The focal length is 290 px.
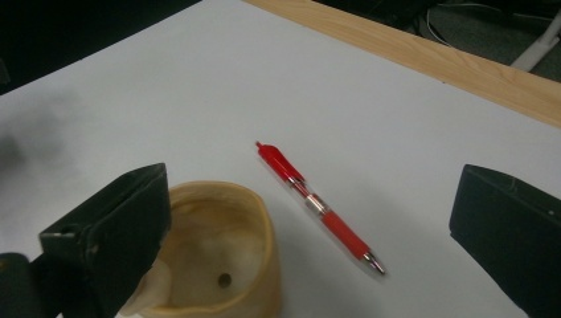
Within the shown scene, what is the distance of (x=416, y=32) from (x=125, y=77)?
1587 millimetres

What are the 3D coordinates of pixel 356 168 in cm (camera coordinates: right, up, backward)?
(6.6, -0.9, -24.6)

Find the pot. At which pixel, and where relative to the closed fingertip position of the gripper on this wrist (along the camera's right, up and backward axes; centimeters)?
(225, 255), offset (-4.7, -6.0, -8.7)

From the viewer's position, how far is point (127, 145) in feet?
0.966

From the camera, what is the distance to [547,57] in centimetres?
126.2

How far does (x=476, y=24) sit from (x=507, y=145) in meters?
1.676

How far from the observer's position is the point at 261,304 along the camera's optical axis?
13.7cm

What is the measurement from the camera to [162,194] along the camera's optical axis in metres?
0.079

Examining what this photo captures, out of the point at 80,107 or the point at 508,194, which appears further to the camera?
the point at 80,107

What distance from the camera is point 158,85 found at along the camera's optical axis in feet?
1.156

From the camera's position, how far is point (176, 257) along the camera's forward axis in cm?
19.3

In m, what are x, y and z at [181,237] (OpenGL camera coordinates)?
(-0.064, -0.051, -0.186)

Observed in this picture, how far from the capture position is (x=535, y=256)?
6.3cm

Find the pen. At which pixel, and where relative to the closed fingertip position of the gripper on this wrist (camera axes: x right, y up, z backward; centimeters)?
[320, 210], offset (2.2, -3.2, -10.6)

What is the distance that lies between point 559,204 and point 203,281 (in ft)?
0.611

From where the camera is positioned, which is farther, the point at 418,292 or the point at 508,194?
the point at 418,292

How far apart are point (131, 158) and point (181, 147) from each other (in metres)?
0.051

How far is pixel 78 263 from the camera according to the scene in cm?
5.4
